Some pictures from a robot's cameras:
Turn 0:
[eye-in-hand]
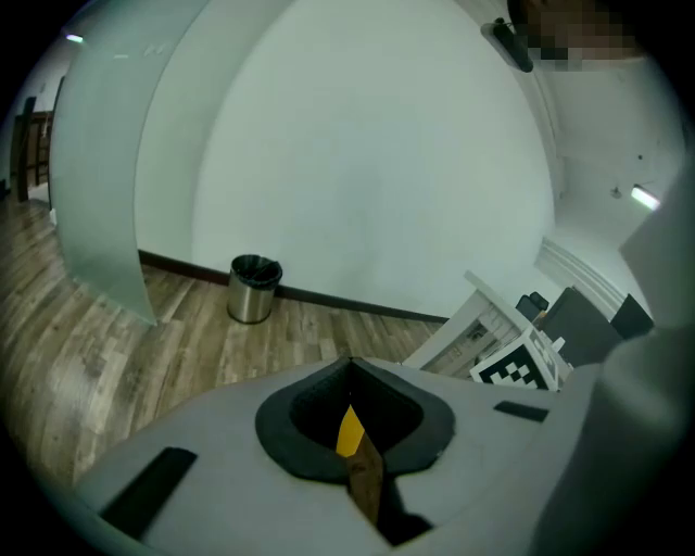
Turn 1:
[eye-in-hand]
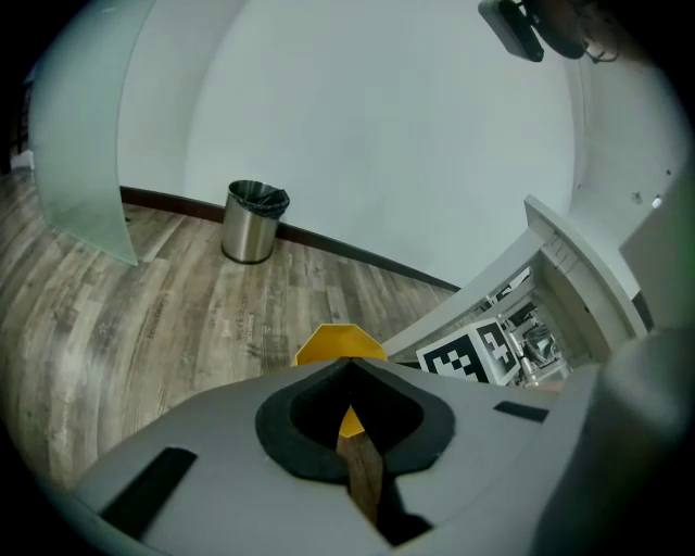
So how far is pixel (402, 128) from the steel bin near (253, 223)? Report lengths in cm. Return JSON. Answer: {"result_cm": 80.1}
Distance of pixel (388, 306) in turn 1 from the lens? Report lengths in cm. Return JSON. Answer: {"result_cm": 102.4}
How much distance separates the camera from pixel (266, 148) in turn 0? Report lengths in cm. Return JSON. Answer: {"result_cm": 58.6}
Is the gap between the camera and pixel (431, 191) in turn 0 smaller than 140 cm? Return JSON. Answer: {"result": true}
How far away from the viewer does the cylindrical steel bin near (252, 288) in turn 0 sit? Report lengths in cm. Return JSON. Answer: {"result_cm": 67.2}
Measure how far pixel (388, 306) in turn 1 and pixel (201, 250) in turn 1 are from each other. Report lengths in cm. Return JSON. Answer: {"result_cm": 105.3}
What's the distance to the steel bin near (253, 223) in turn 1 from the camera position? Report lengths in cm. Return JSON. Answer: {"result_cm": 55.2}
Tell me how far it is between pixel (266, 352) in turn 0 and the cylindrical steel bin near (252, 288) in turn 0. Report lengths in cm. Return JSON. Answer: {"result_cm": 32.0}
